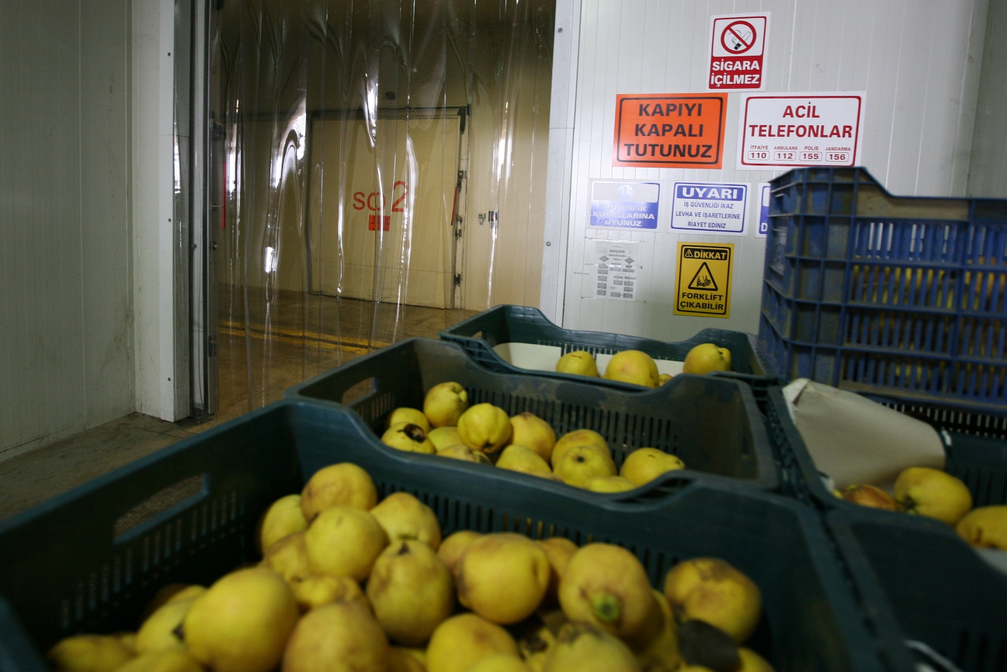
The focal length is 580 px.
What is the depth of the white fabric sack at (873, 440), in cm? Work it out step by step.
Edge pixels: (789, 414), (945, 459)
Physical span ≈ 27.5 cm
Span in the image = √((945 − 789)² + (459 − 414)²) = 162 px
Depth = focal length × physical span ÷ span in the image = 580 × 27.5 ÷ 162 = 98.5 cm
